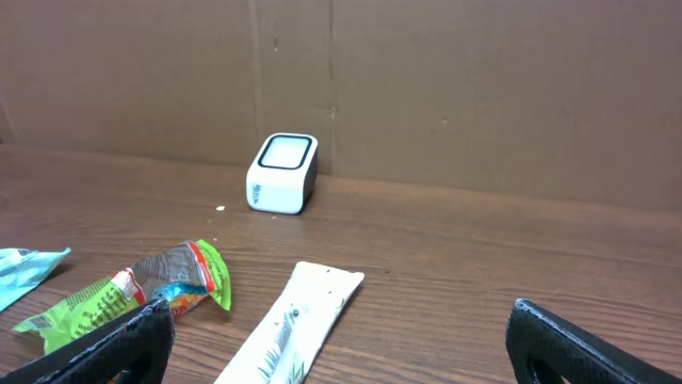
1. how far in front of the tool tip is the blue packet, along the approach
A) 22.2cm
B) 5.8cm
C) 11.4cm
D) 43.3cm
A
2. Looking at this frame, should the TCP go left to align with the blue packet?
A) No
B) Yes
B
